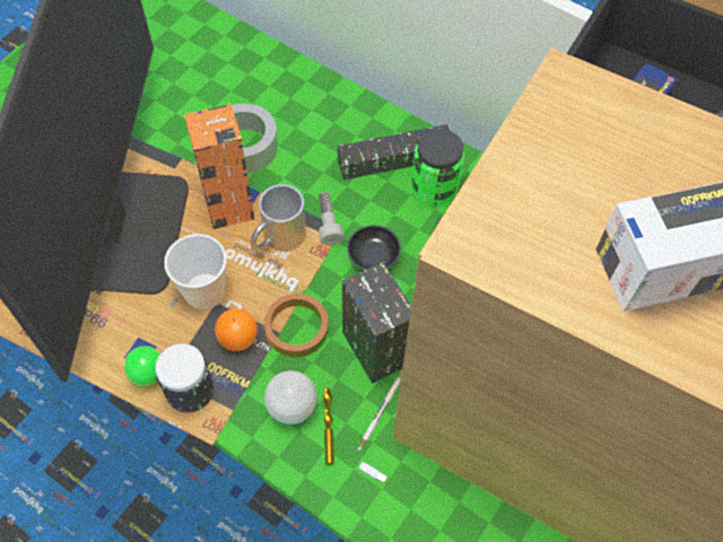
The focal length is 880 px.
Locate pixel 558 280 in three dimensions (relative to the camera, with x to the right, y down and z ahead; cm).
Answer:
(17.6, 0.9, 79.1)

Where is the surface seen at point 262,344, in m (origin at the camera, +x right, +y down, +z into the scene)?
(-0.147, 0.110, 1.305)

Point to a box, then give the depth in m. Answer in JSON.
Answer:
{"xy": [380, 154], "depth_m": 1.430}

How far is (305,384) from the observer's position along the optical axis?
1.21m

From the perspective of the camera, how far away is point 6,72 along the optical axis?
156.0 centimetres

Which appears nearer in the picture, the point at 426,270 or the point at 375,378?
the point at 426,270

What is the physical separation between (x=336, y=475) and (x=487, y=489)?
0.21m

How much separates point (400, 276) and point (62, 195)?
525 mm

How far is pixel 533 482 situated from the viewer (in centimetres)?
108.8

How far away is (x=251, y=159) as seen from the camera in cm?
142.9

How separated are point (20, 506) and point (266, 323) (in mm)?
1175

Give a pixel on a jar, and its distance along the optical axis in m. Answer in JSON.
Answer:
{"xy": [184, 378], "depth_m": 1.175}

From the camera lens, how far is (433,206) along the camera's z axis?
1434 mm

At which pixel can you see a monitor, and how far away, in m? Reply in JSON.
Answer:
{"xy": [71, 176], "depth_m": 1.121}

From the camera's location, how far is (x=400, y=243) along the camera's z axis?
139.8cm

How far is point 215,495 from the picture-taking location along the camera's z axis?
84.07 inches

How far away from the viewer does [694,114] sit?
0.89 meters

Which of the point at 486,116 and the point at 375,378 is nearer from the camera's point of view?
the point at 375,378

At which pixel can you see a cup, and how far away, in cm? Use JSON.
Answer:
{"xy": [198, 268], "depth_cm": 134.3}

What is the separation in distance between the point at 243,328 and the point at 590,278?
0.60m

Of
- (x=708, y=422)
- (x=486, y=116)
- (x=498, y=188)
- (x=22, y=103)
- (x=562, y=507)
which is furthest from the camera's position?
(x=486, y=116)
